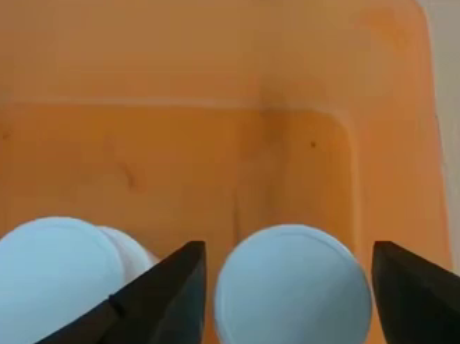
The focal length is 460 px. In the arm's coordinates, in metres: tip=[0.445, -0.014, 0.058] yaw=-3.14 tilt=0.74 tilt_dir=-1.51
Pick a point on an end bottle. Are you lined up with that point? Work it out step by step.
End bottle: at (292, 304)
Where the gripper would land if lowered straight down: (299, 267)
Offset right in the picture ≈ -0.002 m
Offset up in the picture ≈ -0.010 m
Picture right, in the arm's axes = (cos(yaw), sin(yaw)) = (cos(-3.14), sin(-3.14)) = (-1.000, -0.002)
Picture up, in the arm's axes = (-sin(yaw), cos(yaw)) = (0.002, -1.000)
Move = offset right × picture right + offset up × picture up = -0.002 × (-1.000, -0.002) + (-0.010) × (0.002, -1.000) = (0.002, 0.010) m
Goal = tip + move = (0.445, -0.014) + (0.002, 0.010) = (0.447, -0.004) m
Length of the move = √(0.002² + 0.010²) = 0.010 m
Lined up (within 0.02 m)? 0.010 < 0.02, so yes
